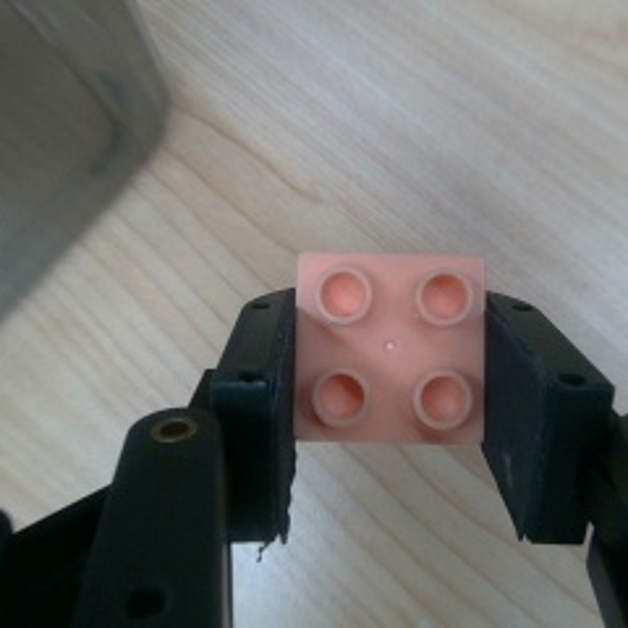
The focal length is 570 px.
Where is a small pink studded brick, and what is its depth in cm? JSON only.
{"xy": [388, 325], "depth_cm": 10.3}
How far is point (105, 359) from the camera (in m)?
0.162
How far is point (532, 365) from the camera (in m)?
0.079
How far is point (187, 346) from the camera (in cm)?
16.0
